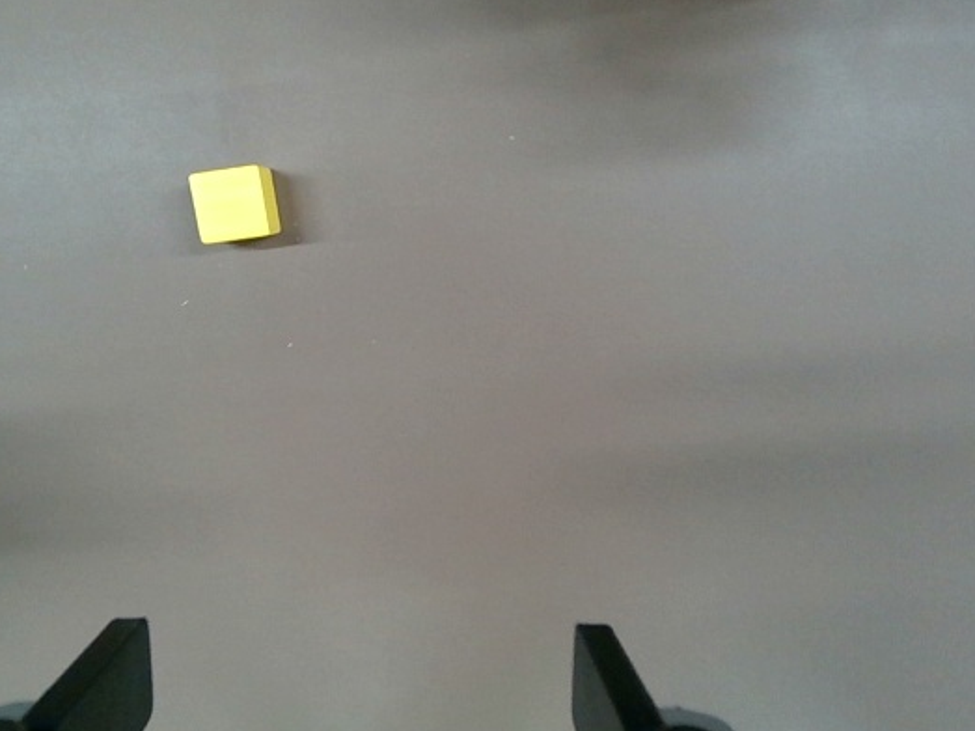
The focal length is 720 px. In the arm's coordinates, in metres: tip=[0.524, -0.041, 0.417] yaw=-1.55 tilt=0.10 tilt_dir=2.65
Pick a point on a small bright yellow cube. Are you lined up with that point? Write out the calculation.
Small bright yellow cube: at (235, 207)
Going straight down, the gripper lands at: (422, 347)
Gap right in the image: about -0.130 m
Gap up in the image: about 0.110 m
Image right, in the arm's axes = (cos(yaw), sin(yaw)) = (cos(-1.55), sin(-1.55)) = (0.021, -1.000)
Image up, in the arm's axes = (-sin(yaw), cos(yaw)) = (1.000, 0.021)
Move = gap right * image right + gap up * image up = -0.130 * (0.021, -1.000) + 0.110 * (1.000, 0.021) = (0.107, 0.132) m
Target = tip + move = (0.524, -0.041) + (0.107, 0.132) = (0.631, 0.091) m
Distance to move = sqrt(0.107^2 + 0.132^2) = 0.170 m
Lined up (within 0.02 m)? 0.170 >= 0.02, so no
